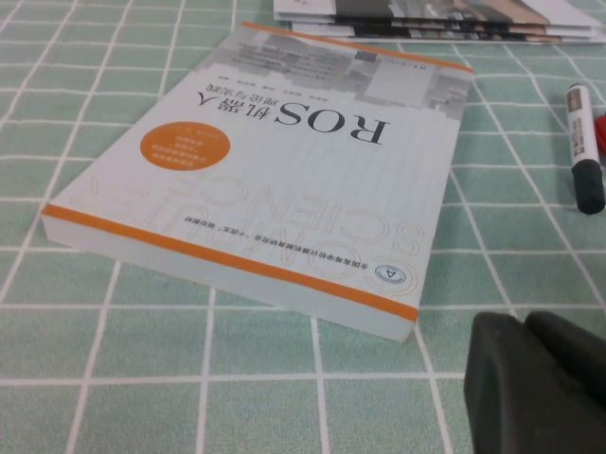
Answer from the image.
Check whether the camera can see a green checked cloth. Yes.
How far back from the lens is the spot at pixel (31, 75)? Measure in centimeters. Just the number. 42.1
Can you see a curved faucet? No.
